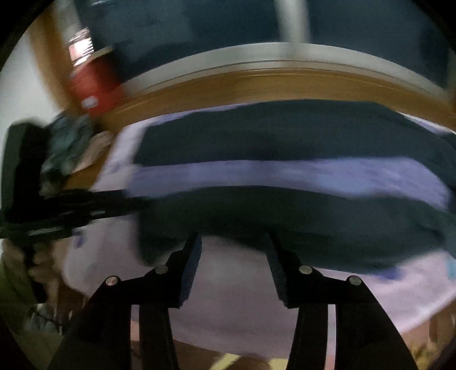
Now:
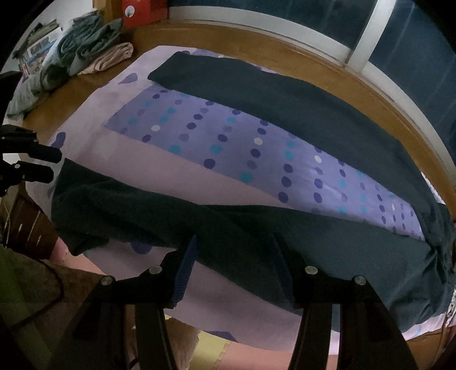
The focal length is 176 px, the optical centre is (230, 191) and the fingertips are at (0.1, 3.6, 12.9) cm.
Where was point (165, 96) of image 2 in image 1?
[151, 175]
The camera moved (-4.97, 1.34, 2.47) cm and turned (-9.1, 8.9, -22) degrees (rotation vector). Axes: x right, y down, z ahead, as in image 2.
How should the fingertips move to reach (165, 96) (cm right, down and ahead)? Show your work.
Same point in image 1: (151, 175)
Lens distortion: too large to triangulate
Depth by eye ≈ 20.3 cm
Right of the camera ≈ -8.9 cm
Down from the camera ≈ -13.0 cm
From the fingertips = (right, down, depth) - fingertips = (-8.9, -13.0, 20.3) - (0.1, 3.6, 12.9) = (-9.0, -16.6, 7.4) cm
Between the fingers? no
